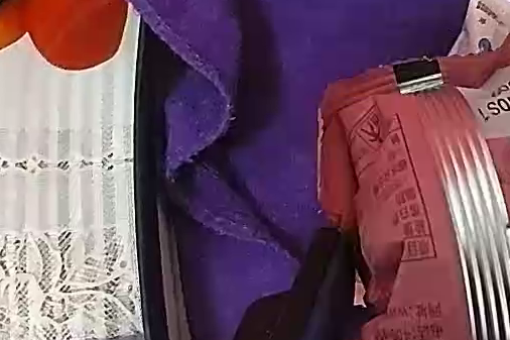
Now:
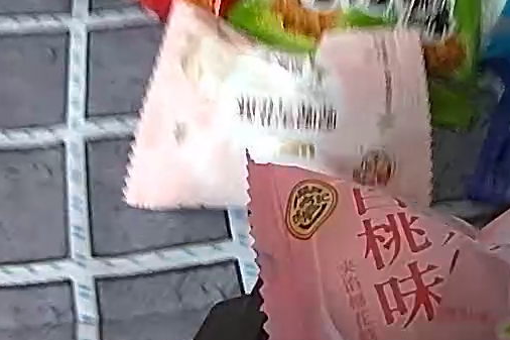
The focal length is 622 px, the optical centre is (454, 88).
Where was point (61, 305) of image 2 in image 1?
out of view
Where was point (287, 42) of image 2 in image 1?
out of view
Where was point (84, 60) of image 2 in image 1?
out of view
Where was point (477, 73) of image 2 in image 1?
out of view
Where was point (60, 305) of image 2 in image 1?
out of view
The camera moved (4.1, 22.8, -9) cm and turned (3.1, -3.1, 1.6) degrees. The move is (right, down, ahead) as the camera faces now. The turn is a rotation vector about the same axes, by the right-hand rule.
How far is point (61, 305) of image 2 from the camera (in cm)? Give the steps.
In image 1: out of view, so can't triangulate
Estimated depth ≈ 11.9 cm
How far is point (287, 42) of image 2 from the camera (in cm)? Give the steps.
In image 1: out of view, so can't triangulate
Estimated depth ≈ 16.2 cm
